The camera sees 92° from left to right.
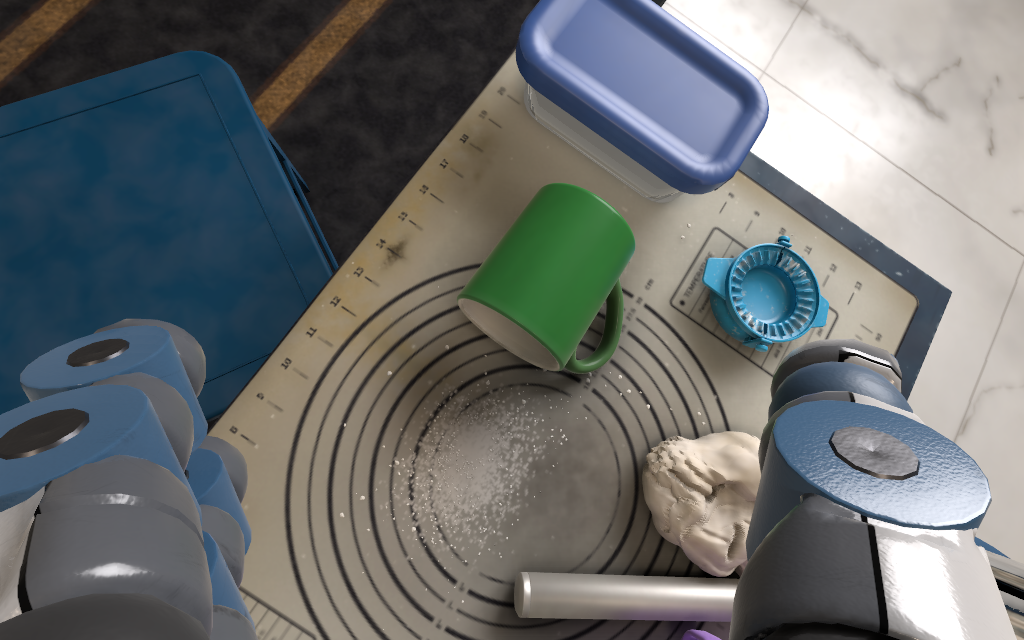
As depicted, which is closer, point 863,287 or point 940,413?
point 863,287

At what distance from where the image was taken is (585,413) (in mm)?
349

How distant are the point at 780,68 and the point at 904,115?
0.272 metres

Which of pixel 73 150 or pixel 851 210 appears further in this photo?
pixel 851 210

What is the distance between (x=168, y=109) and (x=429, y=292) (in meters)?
0.329

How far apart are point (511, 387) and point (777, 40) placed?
0.995 meters

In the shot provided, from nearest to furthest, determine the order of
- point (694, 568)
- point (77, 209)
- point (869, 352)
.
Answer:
point (869, 352), point (694, 568), point (77, 209)

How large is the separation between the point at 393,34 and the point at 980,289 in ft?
3.813

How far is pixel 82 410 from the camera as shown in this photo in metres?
0.069

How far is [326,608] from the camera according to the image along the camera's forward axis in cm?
30.4

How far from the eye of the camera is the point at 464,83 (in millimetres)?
837

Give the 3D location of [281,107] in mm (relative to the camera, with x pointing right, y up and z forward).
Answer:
(-362, 334, 781)

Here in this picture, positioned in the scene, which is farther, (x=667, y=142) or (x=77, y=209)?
(x=77, y=209)

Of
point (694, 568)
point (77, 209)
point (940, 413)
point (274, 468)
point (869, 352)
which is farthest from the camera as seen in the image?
point (940, 413)

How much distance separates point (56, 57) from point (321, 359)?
2.648ft

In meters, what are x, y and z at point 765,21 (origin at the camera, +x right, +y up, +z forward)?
(0.492, 0.579, 0.965)

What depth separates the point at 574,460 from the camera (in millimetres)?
342

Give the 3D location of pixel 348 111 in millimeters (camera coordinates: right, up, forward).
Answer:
(-262, 334, 797)

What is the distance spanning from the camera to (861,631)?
52 mm

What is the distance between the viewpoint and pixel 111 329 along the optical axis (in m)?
0.094

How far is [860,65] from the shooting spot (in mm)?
983

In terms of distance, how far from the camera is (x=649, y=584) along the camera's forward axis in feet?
1.038

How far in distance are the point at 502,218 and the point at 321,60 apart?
2.087 ft
